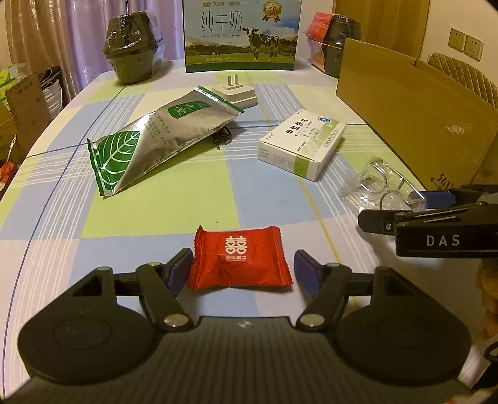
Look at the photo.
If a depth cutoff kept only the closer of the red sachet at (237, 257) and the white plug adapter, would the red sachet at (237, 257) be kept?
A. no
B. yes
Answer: B. yes
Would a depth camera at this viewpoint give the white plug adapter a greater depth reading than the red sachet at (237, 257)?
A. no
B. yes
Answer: B. yes
